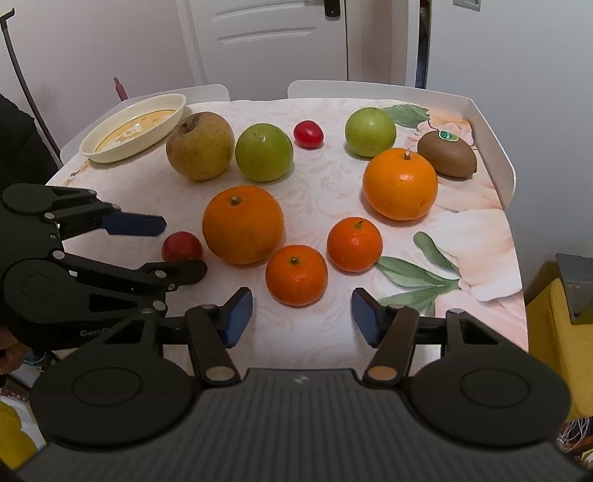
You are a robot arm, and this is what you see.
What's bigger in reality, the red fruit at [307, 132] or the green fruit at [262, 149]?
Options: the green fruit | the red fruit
the green fruit
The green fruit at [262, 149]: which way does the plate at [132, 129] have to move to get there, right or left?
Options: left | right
right
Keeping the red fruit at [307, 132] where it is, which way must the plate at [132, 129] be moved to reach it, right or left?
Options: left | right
right
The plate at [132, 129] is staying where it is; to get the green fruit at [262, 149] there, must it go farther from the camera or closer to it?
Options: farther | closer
farther
